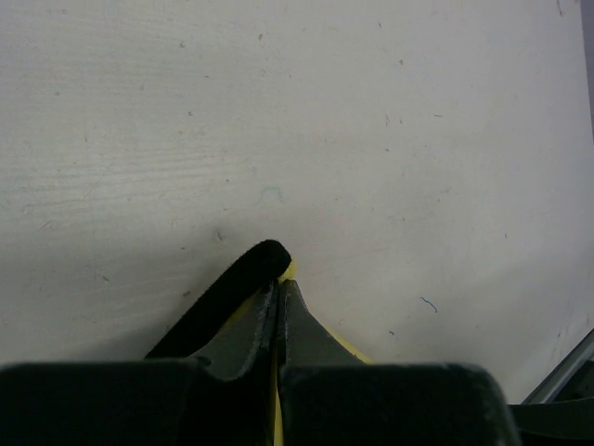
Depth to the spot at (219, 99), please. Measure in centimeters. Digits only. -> 17.2
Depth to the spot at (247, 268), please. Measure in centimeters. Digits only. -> 14.3
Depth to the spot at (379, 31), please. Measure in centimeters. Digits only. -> 24.5
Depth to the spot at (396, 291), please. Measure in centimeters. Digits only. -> 24.3
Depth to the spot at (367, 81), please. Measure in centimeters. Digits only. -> 23.4
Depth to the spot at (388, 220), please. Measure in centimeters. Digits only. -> 24.1
